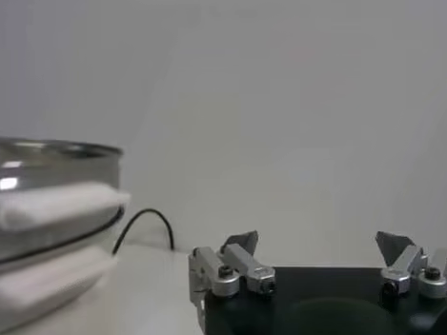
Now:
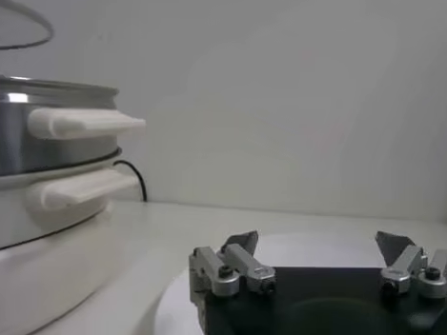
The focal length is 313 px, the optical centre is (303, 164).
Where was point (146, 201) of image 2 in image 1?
[173, 249]
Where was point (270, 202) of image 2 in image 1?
[298, 262]
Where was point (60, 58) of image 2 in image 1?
[107, 106]
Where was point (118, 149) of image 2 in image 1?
[114, 219]
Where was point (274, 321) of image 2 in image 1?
on the gripper
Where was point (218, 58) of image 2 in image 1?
[249, 106]
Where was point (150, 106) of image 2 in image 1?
[181, 153]
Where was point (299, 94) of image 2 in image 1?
[334, 145]
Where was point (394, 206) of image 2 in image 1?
hidden
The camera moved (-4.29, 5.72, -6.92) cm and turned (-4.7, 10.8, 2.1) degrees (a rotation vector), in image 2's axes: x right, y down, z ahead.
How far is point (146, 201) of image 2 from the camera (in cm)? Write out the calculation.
In image 1: (173, 249)
Lens distortion: small
Corrected for the turn = (173, 249) rotated by (4.7, -10.8, -2.1) degrees = (104, 235)
Disparity in x = 104 - 146 = -42 px
Pixels from centre = 104 - 303 = -199 px
Depth = (focal length * move right - pixels from centre * move ahead) / disparity = (313 * (-4.29) - (-199) * (-6.92)) / (-42) = (-1342.77 - 1377.08) / (-42) = -2719.85 / (-42) = 64.8 cm
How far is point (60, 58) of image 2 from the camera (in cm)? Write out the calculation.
In image 1: (107, 106)
Lens distortion: small
Corrected for the turn = (107, 106) rotated by (4.7, -10.8, -2.1) degrees = (4, 77)
Disparity in x = 4 - 60 = -56 px
Pixels from centre = 4 - 303 = -299 px
Depth = (focal length * move right - pixels from centre * move ahead) / disparity = (313 * (-4.29) - (-299) * (-6.92)) / (-56) = (-1342.77 - 2069.08) / (-56) = -3411.85 / (-56) = 60.9 cm
